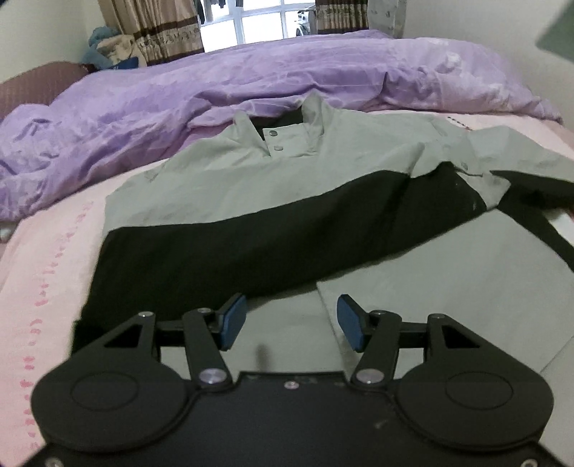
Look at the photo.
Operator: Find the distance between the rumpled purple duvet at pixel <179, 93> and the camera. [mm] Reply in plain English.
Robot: The rumpled purple duvet at pixel <179, 93> is at a depth of 522 mm.
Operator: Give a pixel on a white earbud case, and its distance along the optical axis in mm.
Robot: I'd need a view that shows the white earbud case, and this one doesn't.
